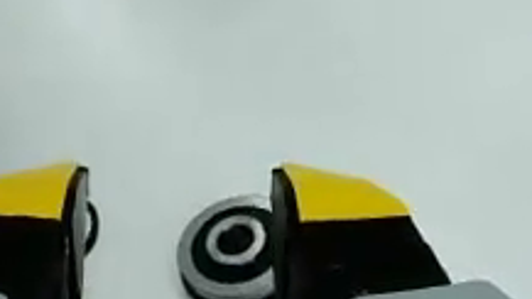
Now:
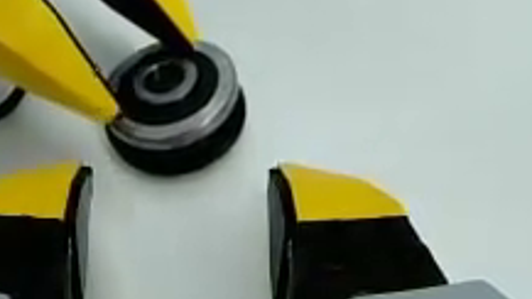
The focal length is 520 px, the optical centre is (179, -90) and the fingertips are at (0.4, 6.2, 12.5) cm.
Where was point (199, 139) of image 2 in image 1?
[263, 292]
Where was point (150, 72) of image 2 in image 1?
[221, 231]
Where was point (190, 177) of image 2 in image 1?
out of view
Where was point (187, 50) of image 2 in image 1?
[247, 210]
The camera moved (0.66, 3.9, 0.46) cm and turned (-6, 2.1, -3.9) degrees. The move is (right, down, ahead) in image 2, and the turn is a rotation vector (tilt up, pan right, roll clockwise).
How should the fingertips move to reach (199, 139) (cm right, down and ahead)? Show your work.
In image 1: (263, 292)
Lens distortion: too large to triangulate
Estimated depth: about 13.2 cm
Right of the camera: about 0.5 cm
Down from the camera: about 6.3 cm
From the fingertips = (right, down, depth) - fingertips = (0.5, 6.3, 13.2) - (0.4, 6.2, 12.5) = (0.1, 0.1, 0.7) cm
Between the fingers? maybe
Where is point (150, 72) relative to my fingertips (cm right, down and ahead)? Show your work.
In image 1: (221, 231)
Lens distortion: too large to triangulate
Estimated depth: about 15.1 cm
Right of the camera: about -0.9 cm
Down from the camera: about 4.9 cm
From the fingertips = (right, down, depth) - fingertips = (-0.9, 4.9, 15.1) - (0.4, 6.2, 12.5) = (-1.3, -1.3, 2.6) cm
Between the fingers? no
